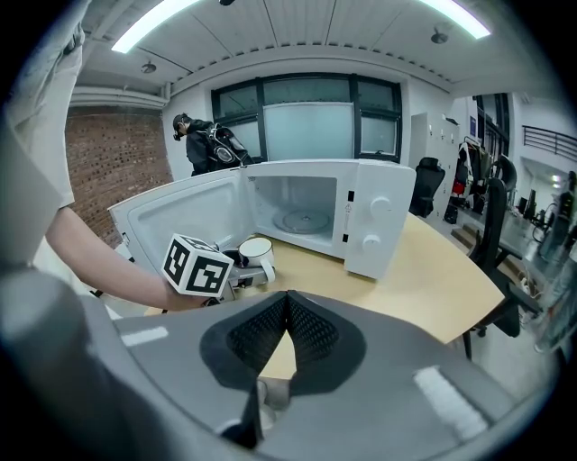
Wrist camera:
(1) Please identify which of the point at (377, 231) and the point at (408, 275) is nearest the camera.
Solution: The point at (377, 231)
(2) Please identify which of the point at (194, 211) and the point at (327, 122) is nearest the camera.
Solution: The point at (194, 211)
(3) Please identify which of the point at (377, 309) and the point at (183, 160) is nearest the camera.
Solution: The point at (377, 309)
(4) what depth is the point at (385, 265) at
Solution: 246 millimetres
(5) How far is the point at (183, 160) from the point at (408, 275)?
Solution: 3382 millimetres
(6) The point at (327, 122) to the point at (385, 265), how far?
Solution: 2624 millimetres
